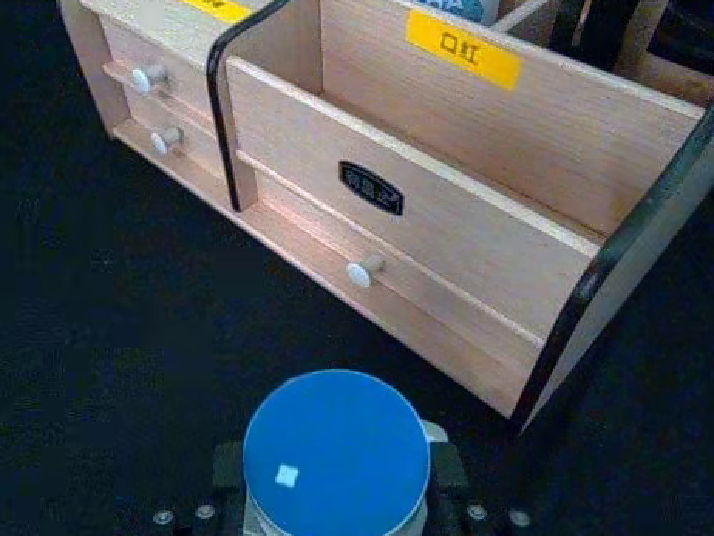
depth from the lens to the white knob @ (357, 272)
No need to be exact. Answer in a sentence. Its depth is about 254 millimeters.
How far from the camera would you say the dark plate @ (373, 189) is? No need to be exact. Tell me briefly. Depth: 222 millimeters.
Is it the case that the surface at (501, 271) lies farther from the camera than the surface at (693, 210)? No
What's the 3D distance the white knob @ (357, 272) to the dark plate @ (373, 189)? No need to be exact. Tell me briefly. 45 millimeters or so.
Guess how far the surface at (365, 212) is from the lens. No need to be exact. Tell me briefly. Close to 236 millimeters.
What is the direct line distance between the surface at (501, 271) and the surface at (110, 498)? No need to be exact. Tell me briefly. About 162 millimeters, straight-line.
